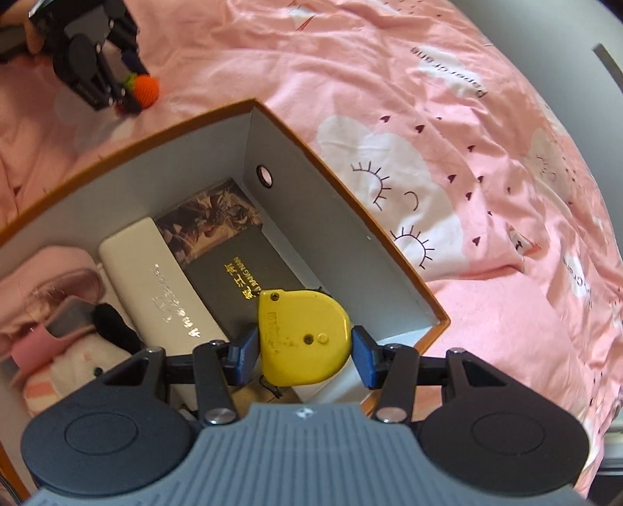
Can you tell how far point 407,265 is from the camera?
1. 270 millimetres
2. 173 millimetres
2.
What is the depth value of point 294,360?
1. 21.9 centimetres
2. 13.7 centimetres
2.
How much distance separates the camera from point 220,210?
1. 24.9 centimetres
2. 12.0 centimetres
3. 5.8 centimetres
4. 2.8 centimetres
1.
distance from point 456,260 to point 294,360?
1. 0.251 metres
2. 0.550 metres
1.
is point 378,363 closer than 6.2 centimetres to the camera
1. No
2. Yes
1.
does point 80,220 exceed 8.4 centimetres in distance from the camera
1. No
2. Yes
2.
